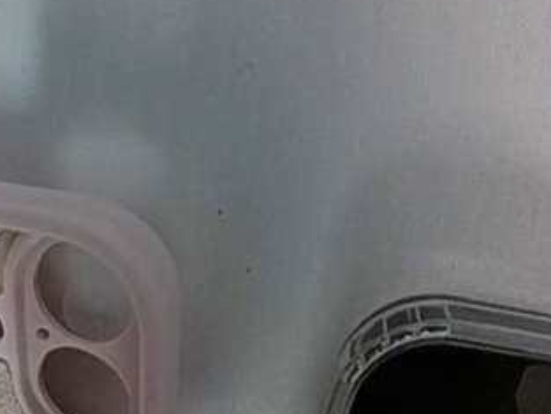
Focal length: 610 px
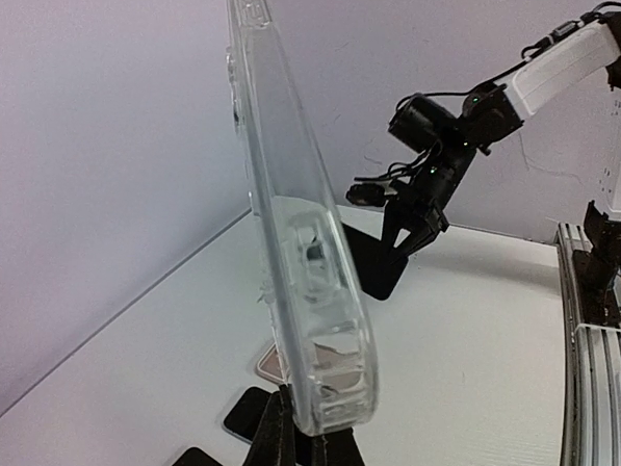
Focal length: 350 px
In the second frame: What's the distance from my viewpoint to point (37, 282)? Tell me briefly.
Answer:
That's 44.1 cm.
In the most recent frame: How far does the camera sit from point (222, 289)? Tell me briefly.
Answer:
About 61.4 cm from the camera.
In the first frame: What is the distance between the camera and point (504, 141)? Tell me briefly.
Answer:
The camera is 8.1 cm from point (504, 141).
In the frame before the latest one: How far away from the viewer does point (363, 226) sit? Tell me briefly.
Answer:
Depth: 8.6 cm.
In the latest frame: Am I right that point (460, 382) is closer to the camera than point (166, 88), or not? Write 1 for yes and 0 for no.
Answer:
1
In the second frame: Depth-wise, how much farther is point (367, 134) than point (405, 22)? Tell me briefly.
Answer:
Roughly 16.7 cm.
